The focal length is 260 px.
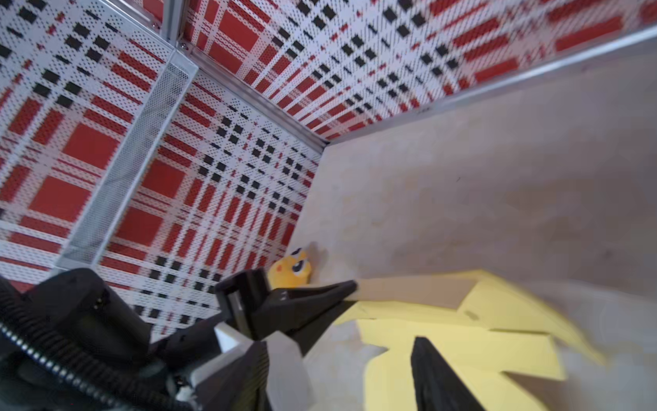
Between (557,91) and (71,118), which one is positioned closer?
(557,91)

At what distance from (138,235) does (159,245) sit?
0.05 meters

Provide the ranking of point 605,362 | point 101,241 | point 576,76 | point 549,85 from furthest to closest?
point 101,241
point 549,85
point 576,76
point 605,362

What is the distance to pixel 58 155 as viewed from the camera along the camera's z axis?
54.6 centimetres

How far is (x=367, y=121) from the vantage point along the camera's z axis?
697 millimetres

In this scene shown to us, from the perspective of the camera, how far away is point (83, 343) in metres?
0.15

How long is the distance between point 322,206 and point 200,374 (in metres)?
0.56

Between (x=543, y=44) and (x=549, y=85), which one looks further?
(x=543, y=44)

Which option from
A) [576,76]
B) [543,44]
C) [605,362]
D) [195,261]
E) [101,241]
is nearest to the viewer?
[605,362]

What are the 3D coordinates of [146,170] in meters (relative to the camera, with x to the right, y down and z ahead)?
(-0.423, -0.075, 0.625)

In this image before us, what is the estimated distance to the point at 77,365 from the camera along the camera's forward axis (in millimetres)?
137

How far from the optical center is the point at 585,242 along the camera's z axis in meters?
0.25

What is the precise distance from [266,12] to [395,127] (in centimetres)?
32.3

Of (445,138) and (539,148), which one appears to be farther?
(445,138)

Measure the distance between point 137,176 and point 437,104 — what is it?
63.2 centimetres

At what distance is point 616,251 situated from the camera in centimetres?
23.1

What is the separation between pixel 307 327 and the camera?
198 millimetres

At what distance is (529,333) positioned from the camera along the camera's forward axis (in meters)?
0.20

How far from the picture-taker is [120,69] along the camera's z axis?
1.962ft

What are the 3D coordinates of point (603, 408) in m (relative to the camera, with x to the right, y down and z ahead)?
(0.223, 0.154, 0.202)

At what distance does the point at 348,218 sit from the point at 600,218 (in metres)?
0.39

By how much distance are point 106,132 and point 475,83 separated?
0.76m

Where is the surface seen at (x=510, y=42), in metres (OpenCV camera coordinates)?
(0.277, -0.231, 0.389)
